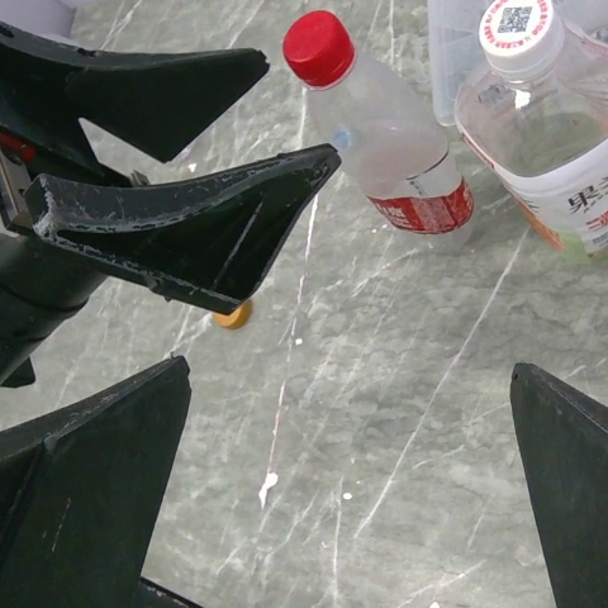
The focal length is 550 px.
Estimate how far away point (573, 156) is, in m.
0.24
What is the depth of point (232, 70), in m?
0.27
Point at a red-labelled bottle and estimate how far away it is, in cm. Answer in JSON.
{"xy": [371, 114], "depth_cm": 29.2}
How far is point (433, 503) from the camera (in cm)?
42.0
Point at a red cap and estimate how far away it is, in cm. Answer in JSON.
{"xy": [319, 50], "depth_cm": 25.5}
